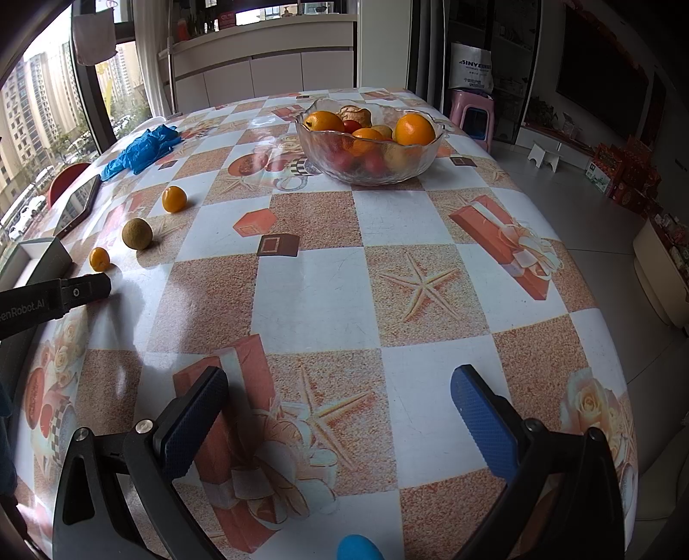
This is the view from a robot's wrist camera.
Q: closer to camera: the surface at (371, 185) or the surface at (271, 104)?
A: surface at (371, 185)
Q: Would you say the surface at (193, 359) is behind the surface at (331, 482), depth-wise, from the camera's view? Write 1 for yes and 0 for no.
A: 1
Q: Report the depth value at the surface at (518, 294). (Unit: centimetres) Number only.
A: 13.5
